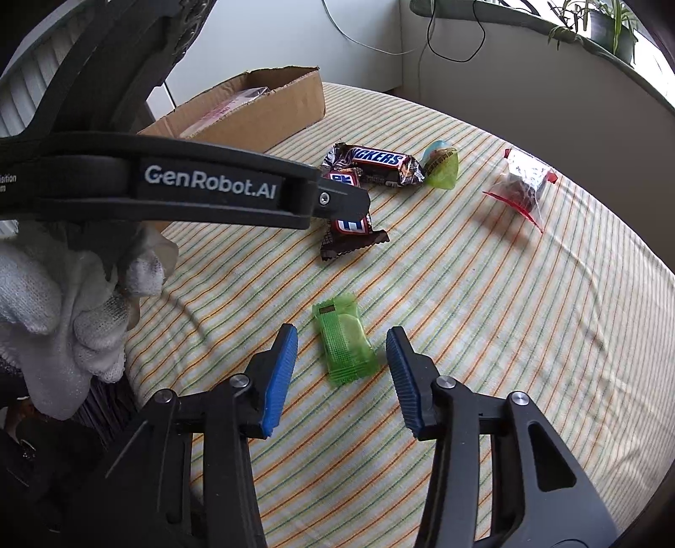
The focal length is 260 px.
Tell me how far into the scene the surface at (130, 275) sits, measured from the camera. About 8.0 cm
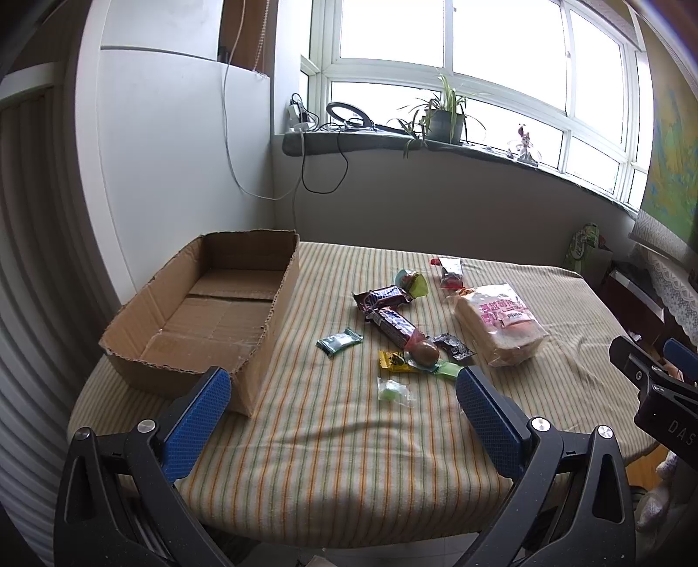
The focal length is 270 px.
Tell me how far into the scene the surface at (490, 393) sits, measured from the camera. About 8.2 cm
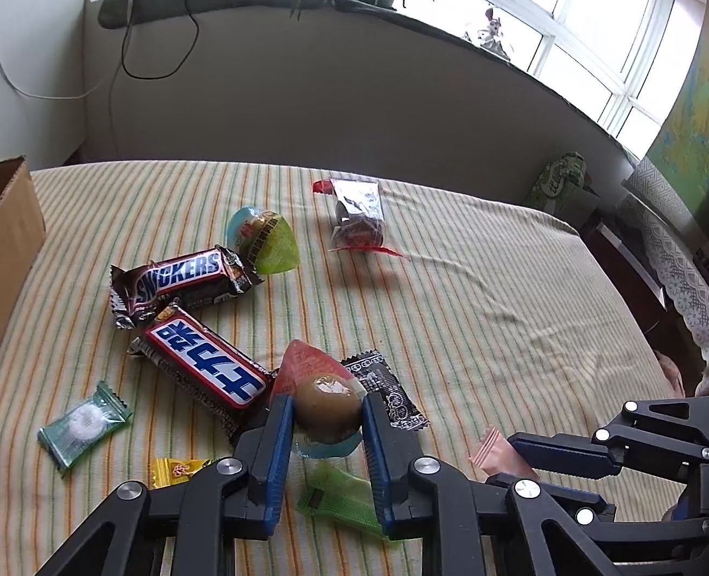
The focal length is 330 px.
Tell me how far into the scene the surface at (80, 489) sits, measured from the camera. About 8.3 cm
